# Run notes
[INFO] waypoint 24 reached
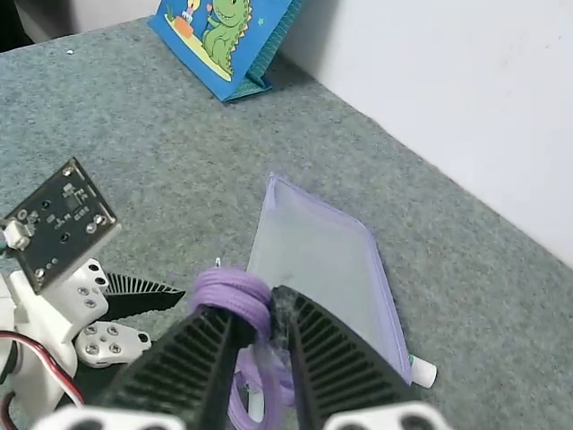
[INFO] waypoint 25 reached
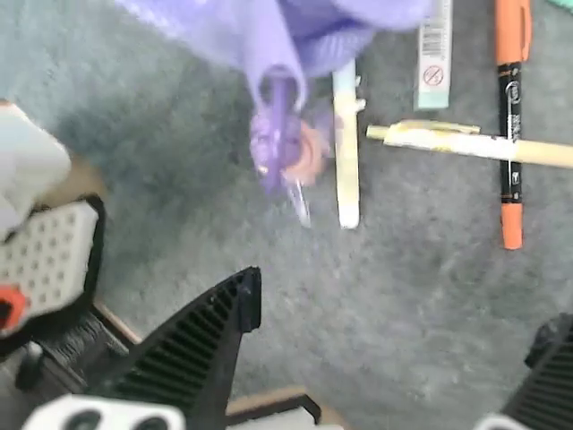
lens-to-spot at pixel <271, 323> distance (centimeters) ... 24
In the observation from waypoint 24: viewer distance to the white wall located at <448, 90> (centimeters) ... 47
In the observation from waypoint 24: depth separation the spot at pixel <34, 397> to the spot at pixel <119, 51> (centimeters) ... 38
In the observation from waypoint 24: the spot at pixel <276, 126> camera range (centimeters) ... 53
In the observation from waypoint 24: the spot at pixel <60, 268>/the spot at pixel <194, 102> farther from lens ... spot at pixel <194, 102>
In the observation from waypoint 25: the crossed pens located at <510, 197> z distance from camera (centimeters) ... 23
